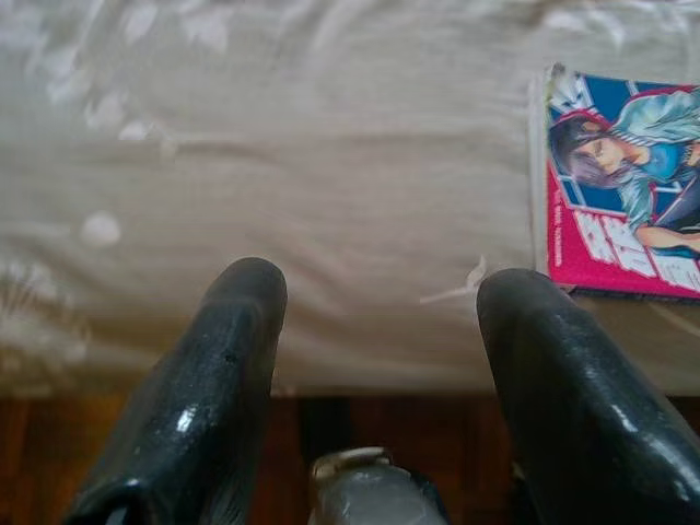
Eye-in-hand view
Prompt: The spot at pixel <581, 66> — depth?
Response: Maybe 11.8 inches.

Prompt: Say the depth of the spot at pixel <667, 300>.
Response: I'd estimate 10.8 inches.

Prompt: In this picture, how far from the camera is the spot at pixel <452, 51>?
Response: It's roughly 11.7 inches from the lens.

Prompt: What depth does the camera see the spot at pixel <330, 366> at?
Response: Depth: 11.1 inches.

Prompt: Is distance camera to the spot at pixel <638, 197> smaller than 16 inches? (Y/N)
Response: Y

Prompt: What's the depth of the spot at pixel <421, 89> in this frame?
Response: About 11.5 inches from the camera.

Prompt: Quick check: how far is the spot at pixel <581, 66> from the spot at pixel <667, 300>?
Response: Best guess: 6.6 inches.

